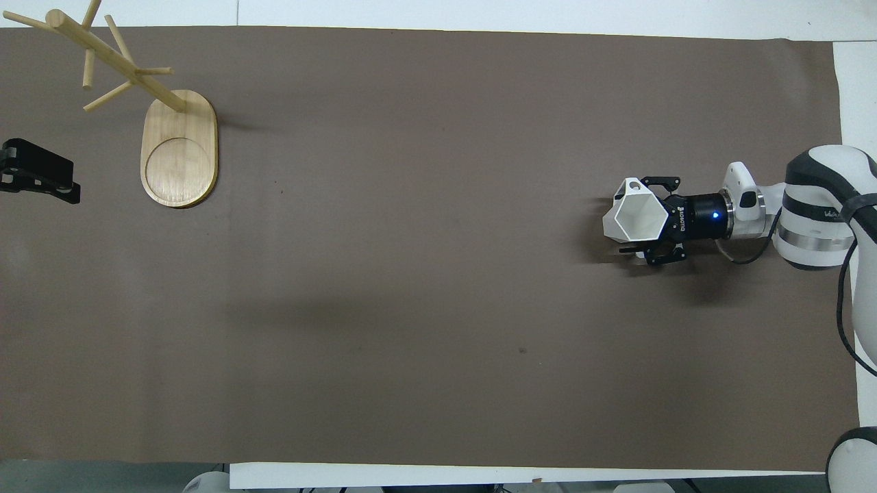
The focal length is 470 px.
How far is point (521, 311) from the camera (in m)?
0.844
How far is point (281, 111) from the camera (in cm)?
87.7
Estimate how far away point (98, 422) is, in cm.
81.6
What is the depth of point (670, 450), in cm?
82.1
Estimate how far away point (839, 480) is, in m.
0.421
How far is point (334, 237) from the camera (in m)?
0.852
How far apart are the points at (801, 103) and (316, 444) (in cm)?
109.0
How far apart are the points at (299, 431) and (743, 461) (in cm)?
78.3
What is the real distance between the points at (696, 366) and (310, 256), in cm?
72.4
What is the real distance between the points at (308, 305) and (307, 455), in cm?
26.1
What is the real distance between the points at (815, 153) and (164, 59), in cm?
108.4
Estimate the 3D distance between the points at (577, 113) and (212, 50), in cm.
69.8
